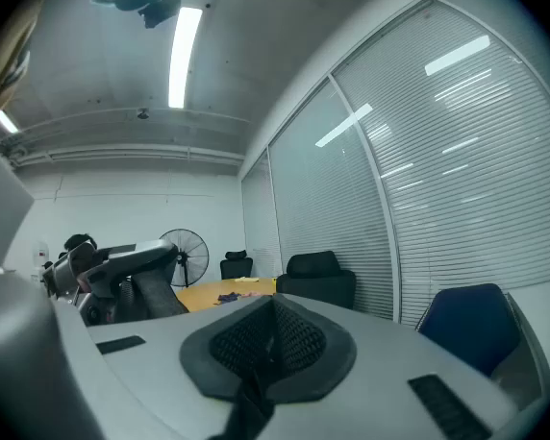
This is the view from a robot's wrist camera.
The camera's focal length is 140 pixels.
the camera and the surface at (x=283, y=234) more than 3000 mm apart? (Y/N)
N.
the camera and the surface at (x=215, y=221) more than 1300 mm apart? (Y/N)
Y.
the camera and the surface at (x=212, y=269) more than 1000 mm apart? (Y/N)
Y.
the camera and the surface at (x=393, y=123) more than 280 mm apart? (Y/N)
Y.
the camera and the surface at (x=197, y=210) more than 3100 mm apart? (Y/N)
N.
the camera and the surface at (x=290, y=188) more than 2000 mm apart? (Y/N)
N.
